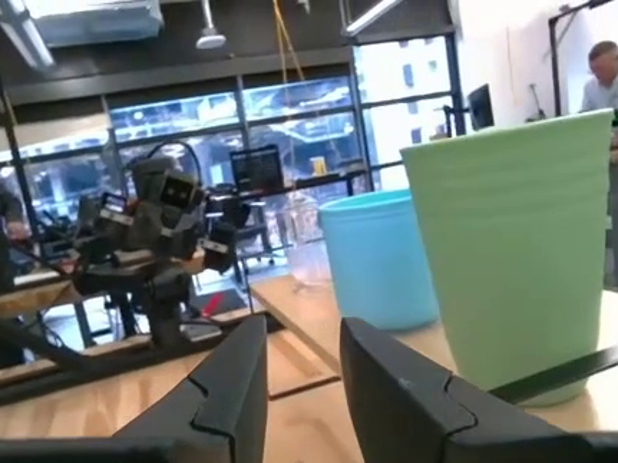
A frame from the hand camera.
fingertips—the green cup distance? 4.7 in
